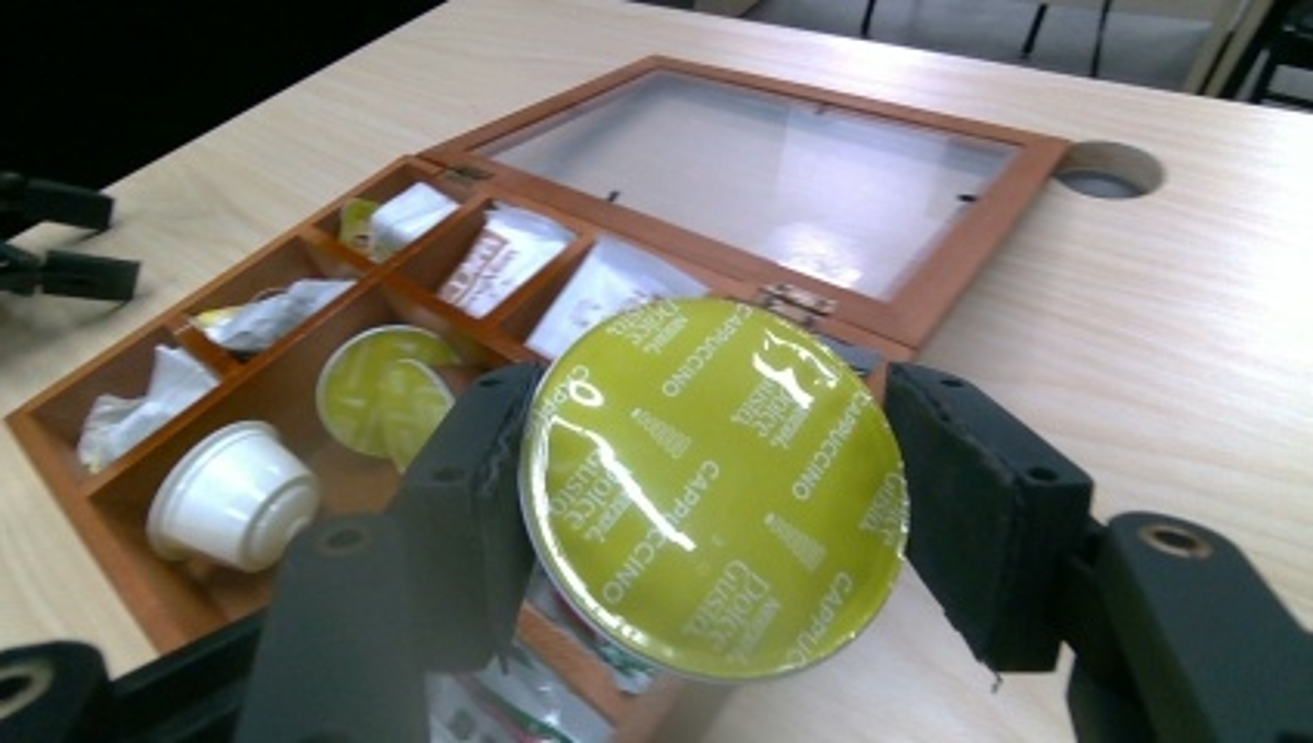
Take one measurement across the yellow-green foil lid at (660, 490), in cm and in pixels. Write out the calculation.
Real span ≈ 4.9 cm
Endpoints: (524, 490), (902, 490)
Span in the image = 902 - 524 = 378 px
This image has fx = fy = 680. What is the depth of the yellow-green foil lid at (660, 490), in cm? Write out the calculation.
Distance = focal length * real span / span in the image = 680 * 4.9 / 378 = 8.8 cm
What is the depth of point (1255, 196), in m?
0.299
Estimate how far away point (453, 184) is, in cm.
31.1
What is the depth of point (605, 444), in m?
0.086
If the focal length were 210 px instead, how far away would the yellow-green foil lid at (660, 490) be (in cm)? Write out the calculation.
Distance = focal length * real span / span in the image = 210 * 4.9 / 378 = 2.7 cm
